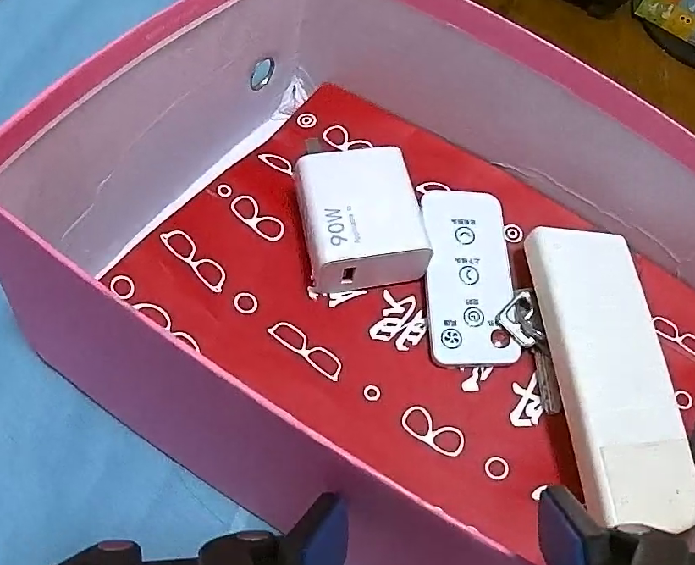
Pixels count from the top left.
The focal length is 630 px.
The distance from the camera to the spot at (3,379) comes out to 0.240 metres.
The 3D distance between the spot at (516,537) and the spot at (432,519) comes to 0.105 metres.
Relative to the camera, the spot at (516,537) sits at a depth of 0.223 metres.
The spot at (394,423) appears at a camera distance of 0.238 metres.
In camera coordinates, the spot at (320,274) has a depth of 0.252 metres.
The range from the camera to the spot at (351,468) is 0.142 metres.
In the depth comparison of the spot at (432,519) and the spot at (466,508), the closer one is the spot at (432,519).
